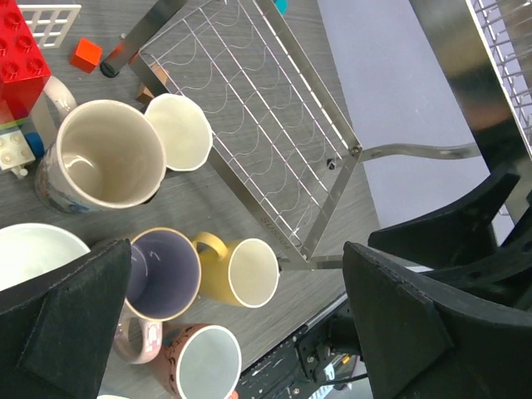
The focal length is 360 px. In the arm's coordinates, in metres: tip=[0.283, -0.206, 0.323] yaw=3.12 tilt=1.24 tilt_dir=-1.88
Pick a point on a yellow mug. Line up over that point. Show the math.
Yellow mug: at (253, 261)
Spot straight below the gripper: (50, 276)
Gap right in the picture ≈ 0.211 m
Gap up in the picture ≈ 0.024 m
Picture right, in the arm's axes = (cos(yaw), sin(yaw)) = (cos(3.12), sin(3.12)) = (-1.000, 0.022)
Picture up, in the arm's axes = (-sin(yaw), cos(yaw)) = (-0.022, -1.000)
Move = gap right × picture right + gap up × picture up = 0.211 × (-1.000, 0.022) + 0.024 × (-0.022, -1.000) = (-0.212, -0.019) m
Target = tip + move = (0.283, -0.206) + (-0.212, -0.019) = (0.071, -0.225) m
Length of the move = √((-0.212)² + (-0.019)²) = 0.213 m
Lined up already (within 0.02 m)? 0.213 ≥ 0.02, so no
